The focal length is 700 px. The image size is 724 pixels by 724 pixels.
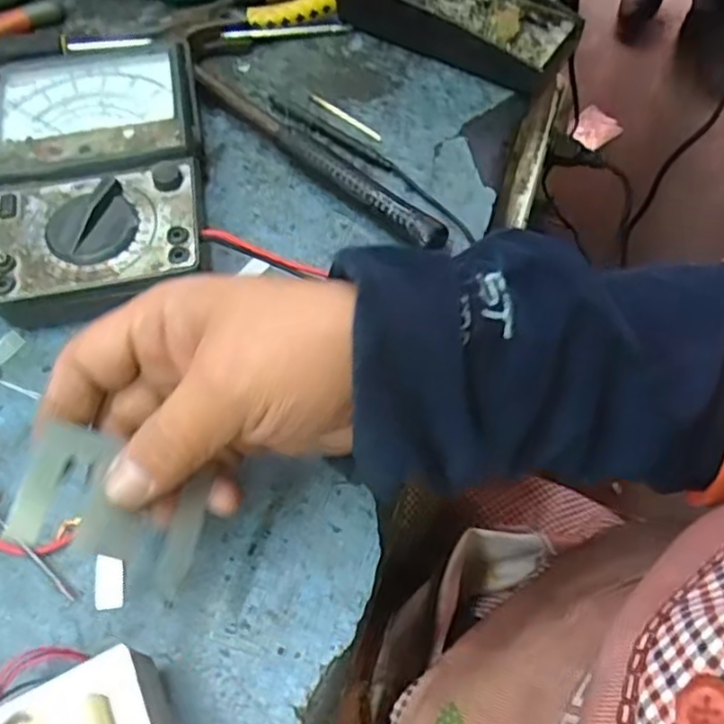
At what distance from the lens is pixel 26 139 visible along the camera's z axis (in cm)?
39.8

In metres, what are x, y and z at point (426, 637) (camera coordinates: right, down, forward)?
(0.038, 0.164, 0.419)

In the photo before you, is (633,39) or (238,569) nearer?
(238,569)

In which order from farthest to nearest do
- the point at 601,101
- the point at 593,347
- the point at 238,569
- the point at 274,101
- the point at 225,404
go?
the point at 601,101
the point at 274,101
the point at 238,569
the point at 593,347
the point at 225,404

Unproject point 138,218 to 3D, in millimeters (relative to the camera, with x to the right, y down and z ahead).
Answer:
(-118, -76, 371)

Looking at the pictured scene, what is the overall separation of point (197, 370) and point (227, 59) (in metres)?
0.332

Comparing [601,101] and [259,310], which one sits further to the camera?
[601,101]

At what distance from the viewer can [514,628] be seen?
33.4cm

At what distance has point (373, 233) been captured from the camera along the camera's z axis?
41.7 centimetres

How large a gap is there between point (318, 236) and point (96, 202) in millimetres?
123

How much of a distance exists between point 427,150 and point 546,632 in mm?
292

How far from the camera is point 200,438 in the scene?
0.820ft

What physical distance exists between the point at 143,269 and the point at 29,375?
0.086 meters

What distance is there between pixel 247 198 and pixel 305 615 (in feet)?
0.818

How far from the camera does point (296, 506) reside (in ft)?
1.088

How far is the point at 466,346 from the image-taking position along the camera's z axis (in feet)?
0.879

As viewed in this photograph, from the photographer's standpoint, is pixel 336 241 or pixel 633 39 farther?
pixel 633 39

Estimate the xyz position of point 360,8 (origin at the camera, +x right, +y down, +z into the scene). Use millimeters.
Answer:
(-1, -248, 493)

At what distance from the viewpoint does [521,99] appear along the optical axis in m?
0.469

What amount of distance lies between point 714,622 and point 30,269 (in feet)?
1.093

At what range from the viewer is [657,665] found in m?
0.193

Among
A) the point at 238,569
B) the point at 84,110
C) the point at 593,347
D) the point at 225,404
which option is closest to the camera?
the point at 225,404

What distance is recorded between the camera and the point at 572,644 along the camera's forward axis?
1.003 feet
